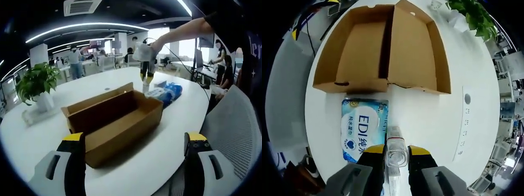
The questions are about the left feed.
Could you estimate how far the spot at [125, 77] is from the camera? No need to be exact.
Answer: 87 centimeters.
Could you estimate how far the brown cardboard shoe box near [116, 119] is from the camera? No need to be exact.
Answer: 35 centimeters.
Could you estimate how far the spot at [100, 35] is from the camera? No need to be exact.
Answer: 525 centimeters.
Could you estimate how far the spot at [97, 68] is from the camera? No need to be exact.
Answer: 302 centimeters.
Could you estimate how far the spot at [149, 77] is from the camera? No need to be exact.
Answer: 41 centimeters.
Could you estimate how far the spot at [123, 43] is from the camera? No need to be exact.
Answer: 589 centimeters.
